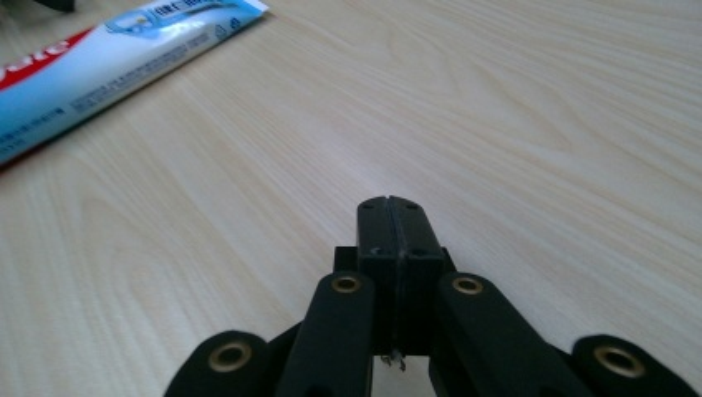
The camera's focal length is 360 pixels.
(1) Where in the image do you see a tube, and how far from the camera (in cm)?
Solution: (116, 53), 19.3 centimeters
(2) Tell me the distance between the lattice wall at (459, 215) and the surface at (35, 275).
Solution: I can't see the lattice wall here.
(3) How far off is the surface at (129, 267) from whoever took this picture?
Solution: 14.8 centimeters
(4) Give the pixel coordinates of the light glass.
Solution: I'd need a view that shows the light glass, and this one doesn't.
